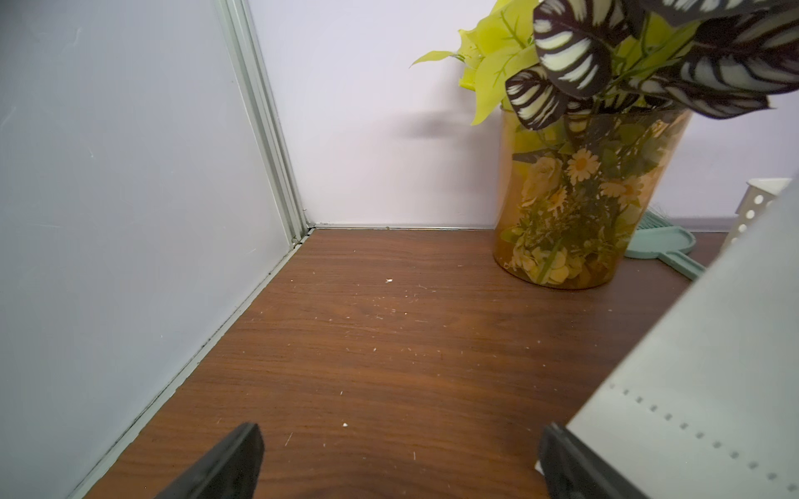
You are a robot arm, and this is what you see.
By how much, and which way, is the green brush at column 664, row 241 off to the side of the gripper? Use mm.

Estimate: 346 mm to the right.

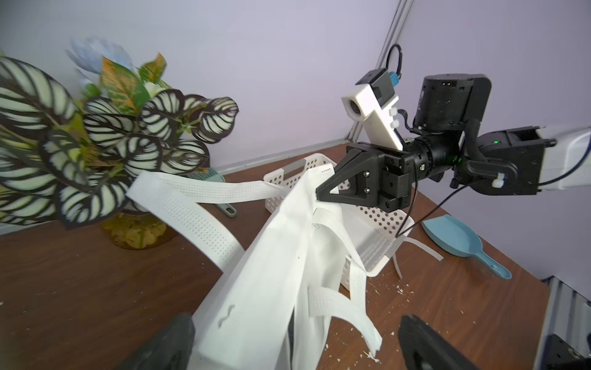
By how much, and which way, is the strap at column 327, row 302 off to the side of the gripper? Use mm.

Estimate: 26 mm to the right.

